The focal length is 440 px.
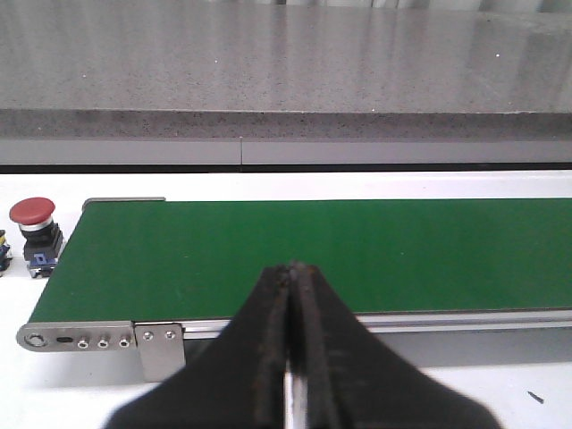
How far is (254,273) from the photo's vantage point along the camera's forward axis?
36.6 cm

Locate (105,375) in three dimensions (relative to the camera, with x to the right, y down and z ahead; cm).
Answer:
(-14.7, 14.7, 35.8)

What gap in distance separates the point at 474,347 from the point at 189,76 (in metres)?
0.51

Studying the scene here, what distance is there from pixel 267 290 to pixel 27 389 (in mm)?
341

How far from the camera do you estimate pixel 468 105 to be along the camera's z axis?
600 millimetres

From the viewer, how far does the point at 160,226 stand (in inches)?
16.13

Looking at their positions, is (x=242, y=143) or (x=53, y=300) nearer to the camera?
(x=53, y=300)

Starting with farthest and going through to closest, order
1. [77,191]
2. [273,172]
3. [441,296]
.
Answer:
[273,172]
[77,191]
[441,296]

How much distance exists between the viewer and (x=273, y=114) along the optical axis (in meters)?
0.57

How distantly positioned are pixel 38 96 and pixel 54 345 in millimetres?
379

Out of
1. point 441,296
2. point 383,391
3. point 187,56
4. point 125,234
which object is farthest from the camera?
point 187,56

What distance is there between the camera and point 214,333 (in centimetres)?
33.0

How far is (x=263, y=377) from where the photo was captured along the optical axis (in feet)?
0.22

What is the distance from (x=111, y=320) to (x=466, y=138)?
50.5 centimetres

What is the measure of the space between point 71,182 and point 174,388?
0.58 metres

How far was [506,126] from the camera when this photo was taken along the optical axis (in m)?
0.60

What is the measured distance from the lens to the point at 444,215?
0.44 m

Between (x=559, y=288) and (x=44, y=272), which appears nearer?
(x=559, y=288)

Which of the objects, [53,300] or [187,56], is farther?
[187,56]

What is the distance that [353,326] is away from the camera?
0.277ft

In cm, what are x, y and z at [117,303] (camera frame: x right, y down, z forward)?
(-12.7, 8.2, 33.2)

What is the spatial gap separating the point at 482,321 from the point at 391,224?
11.8 centimetres

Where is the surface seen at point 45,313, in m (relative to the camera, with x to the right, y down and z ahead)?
(-0.175, 0.086, 0.321)
